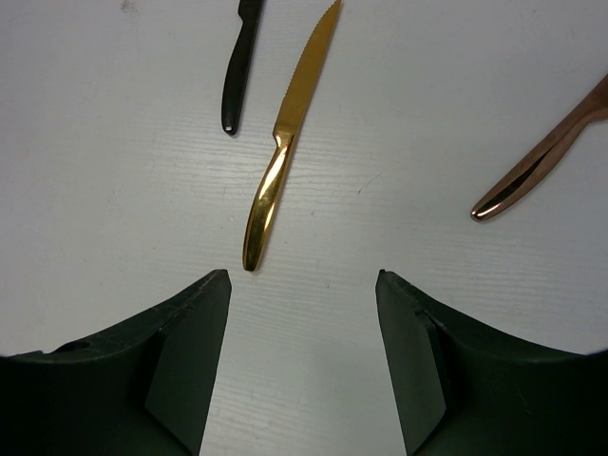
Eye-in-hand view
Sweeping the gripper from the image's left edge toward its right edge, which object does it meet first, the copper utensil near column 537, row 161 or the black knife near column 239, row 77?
the black knife

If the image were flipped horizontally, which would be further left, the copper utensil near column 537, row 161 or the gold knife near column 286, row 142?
the copper utensil

